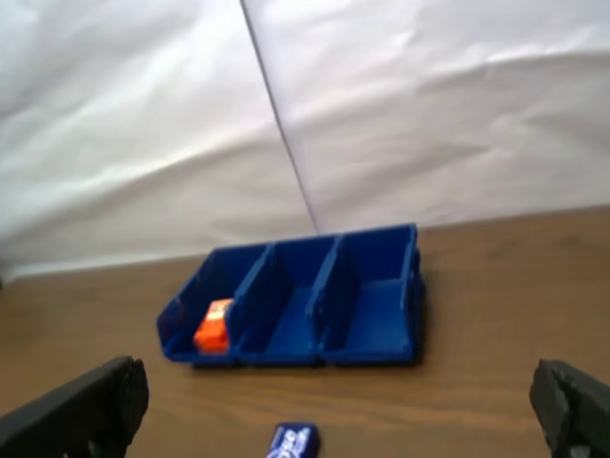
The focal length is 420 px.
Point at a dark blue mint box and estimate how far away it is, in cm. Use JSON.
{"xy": [296, 439], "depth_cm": 35.9}
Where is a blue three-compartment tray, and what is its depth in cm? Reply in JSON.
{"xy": [327, 290], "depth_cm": 45.4}
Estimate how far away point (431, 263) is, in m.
0.568
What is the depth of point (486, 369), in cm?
39.6
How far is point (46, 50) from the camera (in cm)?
67.7
